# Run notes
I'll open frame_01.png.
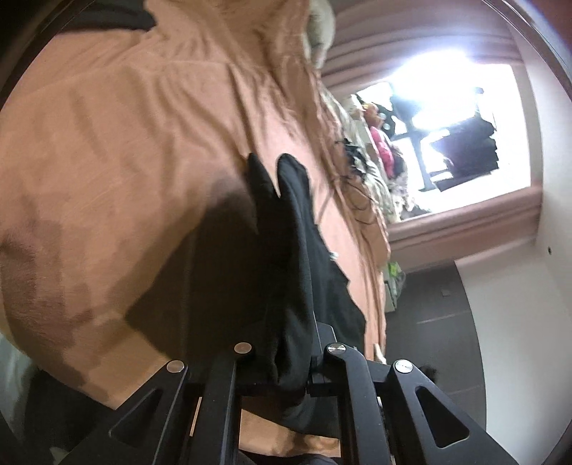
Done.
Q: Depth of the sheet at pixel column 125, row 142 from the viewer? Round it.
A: 0.15 meters
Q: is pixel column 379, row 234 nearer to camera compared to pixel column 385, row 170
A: yes
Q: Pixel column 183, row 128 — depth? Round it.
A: 0.22 meters
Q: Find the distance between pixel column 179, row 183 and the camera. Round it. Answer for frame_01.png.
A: 0.21 meters
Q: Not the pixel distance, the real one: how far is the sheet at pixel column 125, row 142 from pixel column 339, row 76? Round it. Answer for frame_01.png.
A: 1.58 meters
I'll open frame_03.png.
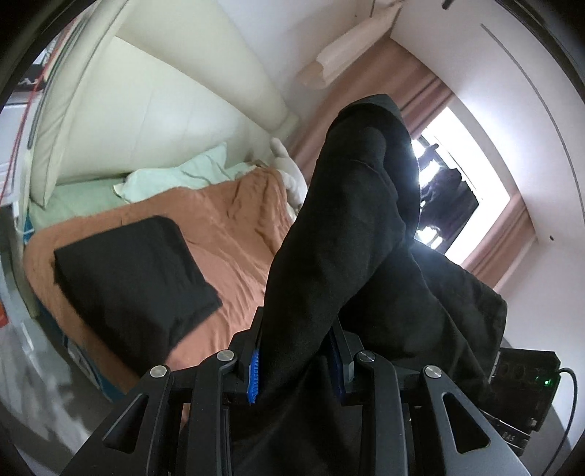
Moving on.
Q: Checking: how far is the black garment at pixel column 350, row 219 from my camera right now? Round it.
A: 0.09 meters
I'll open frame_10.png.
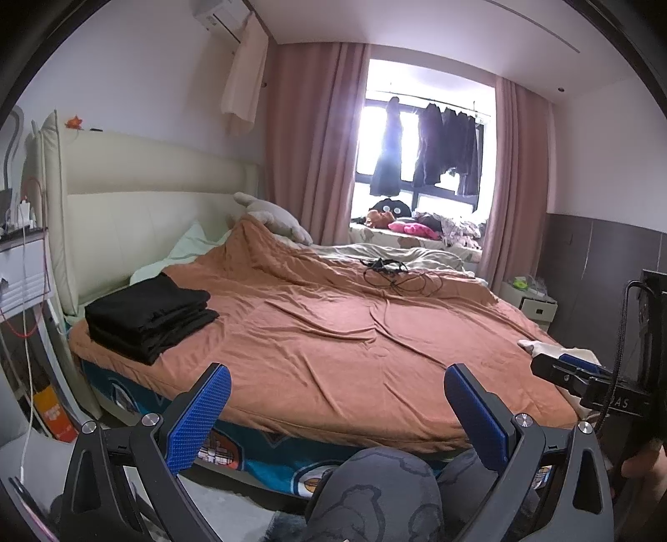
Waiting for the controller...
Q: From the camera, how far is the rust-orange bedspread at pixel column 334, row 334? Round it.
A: 0.73 meters
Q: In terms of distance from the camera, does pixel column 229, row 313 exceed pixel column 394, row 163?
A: no
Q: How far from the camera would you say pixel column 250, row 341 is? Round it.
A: 0.62 meters
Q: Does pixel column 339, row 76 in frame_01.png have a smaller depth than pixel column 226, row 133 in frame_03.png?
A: no
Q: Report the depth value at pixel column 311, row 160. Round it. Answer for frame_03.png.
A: 1.70 meters
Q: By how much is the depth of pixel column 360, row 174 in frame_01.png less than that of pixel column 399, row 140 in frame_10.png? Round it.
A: 1.18 meters
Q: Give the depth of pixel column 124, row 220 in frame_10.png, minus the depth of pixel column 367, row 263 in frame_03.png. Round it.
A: 0.64 meters
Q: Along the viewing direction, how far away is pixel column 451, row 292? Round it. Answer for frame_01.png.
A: 1.60 meters
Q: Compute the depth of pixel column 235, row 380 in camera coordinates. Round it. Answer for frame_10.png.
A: 0.47 meters
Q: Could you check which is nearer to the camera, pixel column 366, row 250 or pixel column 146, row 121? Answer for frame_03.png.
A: pixel column 366, row 250
